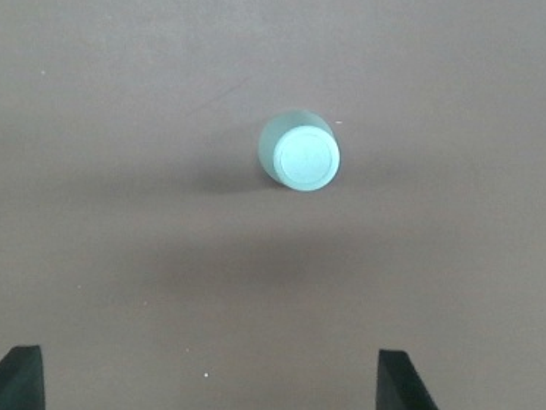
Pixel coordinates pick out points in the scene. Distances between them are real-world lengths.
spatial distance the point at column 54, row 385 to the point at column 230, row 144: 311 mm
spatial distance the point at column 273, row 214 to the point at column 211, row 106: 123 mm
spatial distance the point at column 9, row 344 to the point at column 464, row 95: 523 mm
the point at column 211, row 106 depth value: 543 mm
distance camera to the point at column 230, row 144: 552 mm
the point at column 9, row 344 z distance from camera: 581 mm
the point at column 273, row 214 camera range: 570 mm
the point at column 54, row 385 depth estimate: 594 mm
